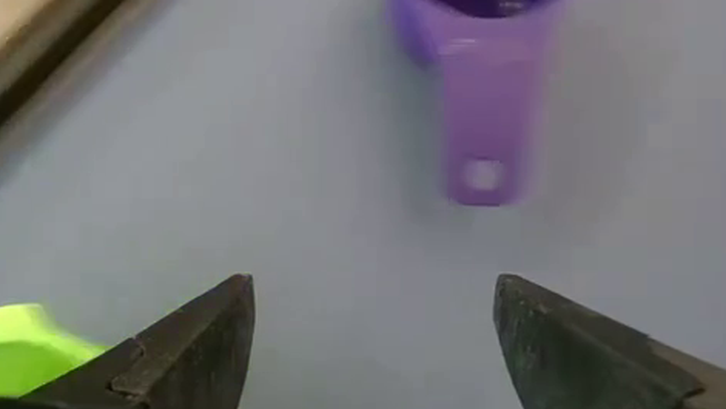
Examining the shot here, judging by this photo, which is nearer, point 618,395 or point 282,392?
point 618,395

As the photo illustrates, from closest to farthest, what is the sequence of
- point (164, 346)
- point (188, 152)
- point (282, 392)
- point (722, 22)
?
1. point (164, 346)
2. point (282, 392)
3. point (188, 152)
4. point (722, 22)

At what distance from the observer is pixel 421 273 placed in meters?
0.20

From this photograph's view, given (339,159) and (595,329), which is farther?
(339,159)

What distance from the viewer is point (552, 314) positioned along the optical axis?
0.09 m

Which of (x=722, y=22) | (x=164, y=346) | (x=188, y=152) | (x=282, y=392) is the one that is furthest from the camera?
(x=722, y=22)

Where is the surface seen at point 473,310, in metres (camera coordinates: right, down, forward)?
(0.044, 0.042, 0.201)

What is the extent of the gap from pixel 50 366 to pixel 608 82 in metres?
0.25

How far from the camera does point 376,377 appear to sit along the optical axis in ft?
0.63

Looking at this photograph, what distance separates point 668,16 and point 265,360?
0.24 m

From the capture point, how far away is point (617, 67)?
0.773 feet

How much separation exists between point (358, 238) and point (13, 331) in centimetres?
12.5

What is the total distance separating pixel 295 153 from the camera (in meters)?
0.22

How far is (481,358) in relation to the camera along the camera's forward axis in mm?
196

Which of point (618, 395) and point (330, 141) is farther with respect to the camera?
point (330, 141)

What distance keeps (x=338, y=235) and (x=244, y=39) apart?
0.10m

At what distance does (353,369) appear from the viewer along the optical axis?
0.631 feet

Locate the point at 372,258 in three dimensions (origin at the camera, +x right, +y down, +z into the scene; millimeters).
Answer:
(3, 22, 206)

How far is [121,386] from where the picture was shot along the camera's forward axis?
0.06 meters

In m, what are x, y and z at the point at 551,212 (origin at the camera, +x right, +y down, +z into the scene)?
(0.079, 0.003, 0.215)

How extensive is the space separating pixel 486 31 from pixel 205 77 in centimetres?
12.4

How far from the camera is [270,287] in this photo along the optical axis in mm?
200

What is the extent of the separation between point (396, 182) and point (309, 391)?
0.301ft
